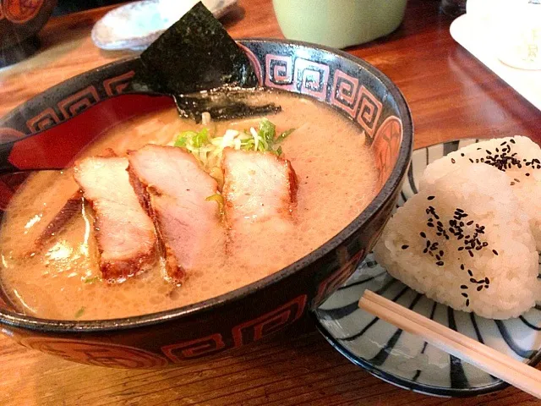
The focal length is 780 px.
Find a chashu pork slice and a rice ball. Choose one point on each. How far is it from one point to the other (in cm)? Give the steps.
Chashu pork slice: pixel (179, 207), depth ~ 35.8 cm
Rice ball: pixel (465, 244), depth ~ 35.7 cm
Offset across the image ~ 13.2 cm
Depth offset = 35.8 - 35.7 = 0.1 cm
Straight-line distance = sqrt(offset across the image**2 + depth offset**2) = sqrt(13.2**2 + 0.1**2) = 13.2 cm
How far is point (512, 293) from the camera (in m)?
0.33
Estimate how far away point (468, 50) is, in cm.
51.9
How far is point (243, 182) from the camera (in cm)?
37.1
